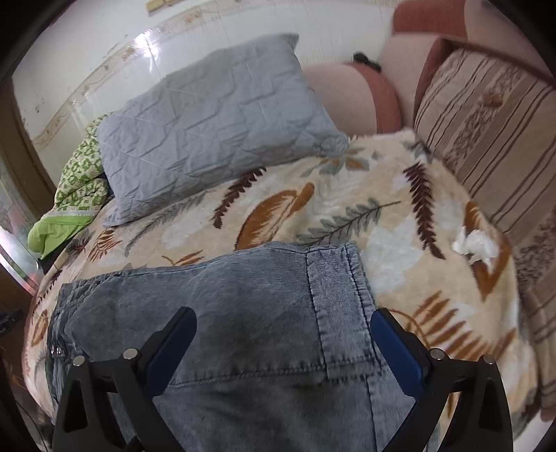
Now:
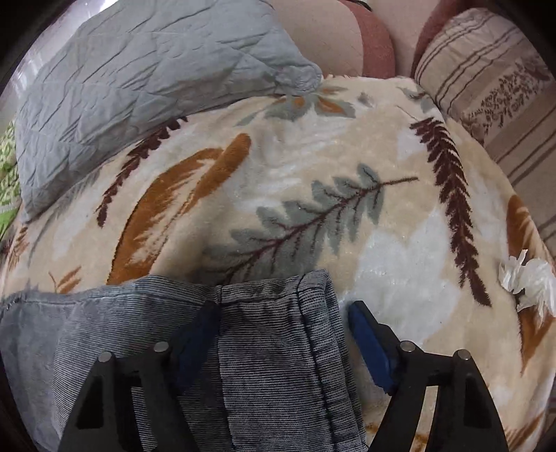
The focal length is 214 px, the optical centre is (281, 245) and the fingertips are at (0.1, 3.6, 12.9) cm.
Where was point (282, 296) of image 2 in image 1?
[338, 247]
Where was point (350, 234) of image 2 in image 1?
[364, 228]
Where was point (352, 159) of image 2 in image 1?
[365, 195]
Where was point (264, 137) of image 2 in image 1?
[320, 185]
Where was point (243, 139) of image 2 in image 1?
[310, 186]
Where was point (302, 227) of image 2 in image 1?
[342, 226]
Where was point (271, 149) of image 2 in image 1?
[324, 191]
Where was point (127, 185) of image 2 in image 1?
[235, 207]
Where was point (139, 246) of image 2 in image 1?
[256, 236]
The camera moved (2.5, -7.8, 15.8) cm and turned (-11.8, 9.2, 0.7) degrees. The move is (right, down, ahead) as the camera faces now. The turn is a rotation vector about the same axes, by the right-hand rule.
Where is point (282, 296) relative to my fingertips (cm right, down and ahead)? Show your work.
In image 1: (338, 247)
Lens distortion: small
Corrected for the turn = (338, 247) rotated by (11.8, -9.2, -0.7) degrees = (303, 202)
Shift in y = 202 - 296 = -94 px
Pixels from centre = 202 - 245 = -43 px
Depth = (focal length * move down - pixels from centre * move ahead) / shift = (214 * (-7.8) - (-43) * 15.8) / (-94) = (-1669.2 - (-679.4)) / (-94) = -989.8 / (-94) = 10.5 cm
Right of the camera = (x - centre x) * depth / focal length = (282 - 281) * 10.5 / 214 = 0.0 cm
Down from the camera = (y - centre y) * depth / focal length = (296 - 245) * 10.5 / 214 = 2.5 cm
From the fingertips = (right, down, depth) - fingertips = (0.0, 2.5, 10.5) - (0.1, 3.6, 12.9) = (-0.1, -1.1, -2.4) cm
If I closed now, would that point be between the fingertips? maybe
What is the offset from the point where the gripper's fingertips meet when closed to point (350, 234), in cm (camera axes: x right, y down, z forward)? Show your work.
In image 1: (364, 228)
Lens distortion: small
Corrected for the turn = (364, 228) rotated by (11.8, -9.2, -0.7) degrees = (328, 183)
Shift in y = 183 - 234 = -51 px
Pixels from centre = 183 - 245 = -62 px
Depth = (focal length * move down - pixels from centre * move ahead) / shift = (214 * (-7.8) - (-62) * 15.8) / (-51) = (-1669.2 - (-979.6)) / (-51) = -689.6 / (-51) = 13.5 cm
Right of the camera = (x - centre x) * depth / focal length = (350 - 281) * 13.5 / 214 = 4.4 cm
Down from the camera = (y - centre y) * depth / focal length = (234 - 245) * 13.5 / 214 = -0.7 cm
From the fingertips = (right, down, depth) - fingertips = (4.4, -0.7, 13.5) - (0.1, 3.6, 12.9) = (4.3, -4.3, 0.6) cm
If I closed now, would that point be between the fingertips? no
